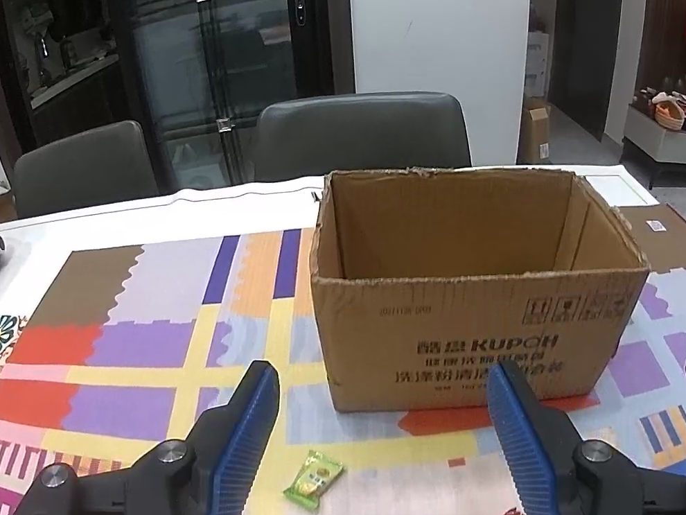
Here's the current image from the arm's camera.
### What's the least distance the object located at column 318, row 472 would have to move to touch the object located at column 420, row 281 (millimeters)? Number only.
41

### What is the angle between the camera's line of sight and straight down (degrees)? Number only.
53

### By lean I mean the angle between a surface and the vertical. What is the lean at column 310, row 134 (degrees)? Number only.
28

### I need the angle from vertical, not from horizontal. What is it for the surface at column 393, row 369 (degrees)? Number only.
1

